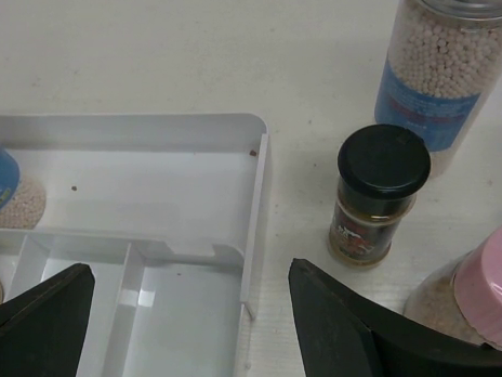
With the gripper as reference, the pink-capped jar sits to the right.
